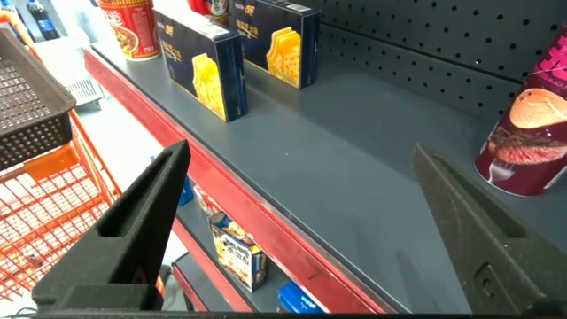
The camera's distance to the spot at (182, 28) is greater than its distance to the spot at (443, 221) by 26.4 centimetres.
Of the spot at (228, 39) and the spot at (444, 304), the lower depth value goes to the spot at (444, 304).
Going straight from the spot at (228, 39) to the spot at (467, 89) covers 32.6 centimetres.
